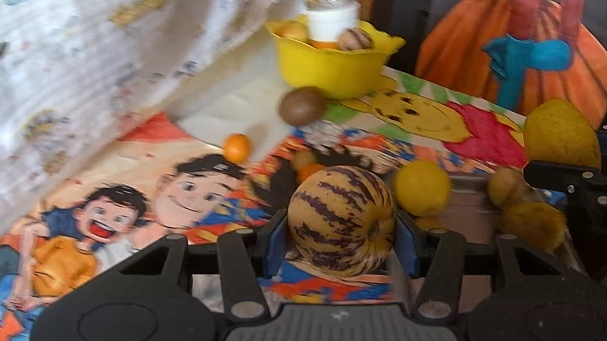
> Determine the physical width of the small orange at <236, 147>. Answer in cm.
3.1 centimeters
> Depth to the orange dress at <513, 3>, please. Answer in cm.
66.3 centimeters
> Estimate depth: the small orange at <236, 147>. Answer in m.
0.327 meters
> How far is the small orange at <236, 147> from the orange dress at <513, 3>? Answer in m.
0.732 meters
